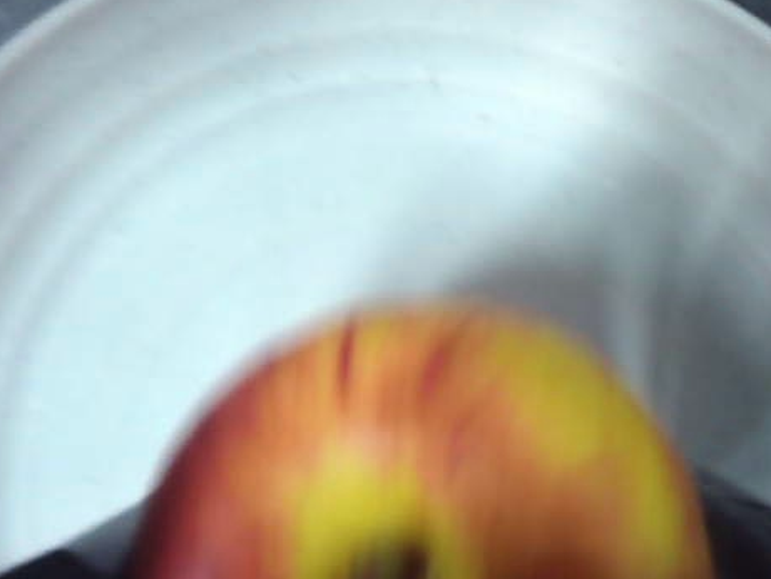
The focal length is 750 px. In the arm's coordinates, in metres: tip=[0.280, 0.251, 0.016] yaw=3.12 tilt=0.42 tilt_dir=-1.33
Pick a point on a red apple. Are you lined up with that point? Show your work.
Red apple: at (418, 539)
Spot straight below the gripper: (455, 481)
Offset right in the image ≈ 0.003 m
Offset up in the image ≈ 0.003 m
Image right, in the arm's axes = (cos(yaw), sin(yaw)) = (cos(3.12), sin(3.12)) = (-1.000, 0.022)
Image up, in the arm's axes = (-sin(yaw), cos(yaw)) = (-0.022, -1.000)
Move = offset right × image right + offset up × image up = 0.003 × (-1.000, 0.022) + 0.003 × (-0.022, -1.000) = (-0.003, -0.003) m
New position = tip + move = (0.280, 0.251) + (-0.003, -0.003) = (0.277, 0.248) m
Length of the move = √((-0.003)² + (-0.003)²) = 0.004 m
Lined up (within 0.02 m)? 0.004 < 0.02, so yes
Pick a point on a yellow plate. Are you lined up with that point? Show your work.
Yellow plate: at (243, 188)
Spot straight below the gripper: (455, 481)
Offset right in the image ≈ -0.038 m
Offset up in the image ≈ 0.051 m
Image right, in the arm's axes = (cos(yaw), sin(yaw)) = (cos(3.12), sin(3.12)) = (-1.000, 0.022)
Image up, in the arm's axes = (-sin(yaw), cos(yaw)) = (-0.022, -1.000)
Move = offset right × image right + offset up × image up = -0.038 × (-1.000, 0.022) + 0.051 × (-0.022, -1.000) = (0.037, -0.052) m
New position = tip + move = (0.280, 0.251) + (0.037, -0.052) = (0.317, 0.199) m
Length of the move = √(0.037² + (-0.052)²) = 0.064 m
Lined up (within 0.02 m)? 0.064 ≥ 0.02, so no
